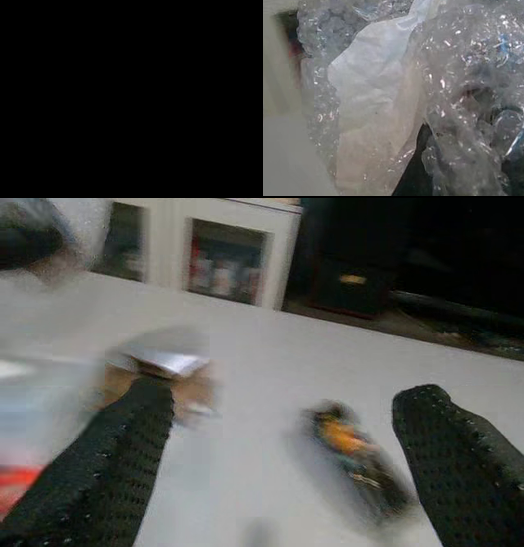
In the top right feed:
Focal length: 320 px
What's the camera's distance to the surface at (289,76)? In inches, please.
35.1 inches
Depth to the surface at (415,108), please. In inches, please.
4.3 inches
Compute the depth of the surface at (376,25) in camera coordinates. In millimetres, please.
129 millimetres
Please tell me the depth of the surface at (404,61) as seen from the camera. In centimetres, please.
12.2 centimetres
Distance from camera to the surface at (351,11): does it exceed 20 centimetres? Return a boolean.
false
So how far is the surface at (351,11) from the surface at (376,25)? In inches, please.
0.5 inches
